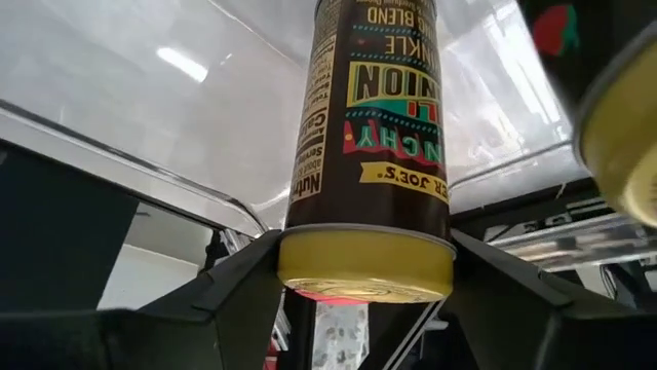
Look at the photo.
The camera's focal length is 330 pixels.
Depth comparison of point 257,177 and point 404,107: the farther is point 257,177.
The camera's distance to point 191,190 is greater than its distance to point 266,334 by 23cm.
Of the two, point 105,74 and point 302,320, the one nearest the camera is point 105,74.
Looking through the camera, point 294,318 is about 41cm away.
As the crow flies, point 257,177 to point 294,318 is 21cm.
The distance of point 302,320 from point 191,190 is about 21cm.
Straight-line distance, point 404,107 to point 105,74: 18cm.
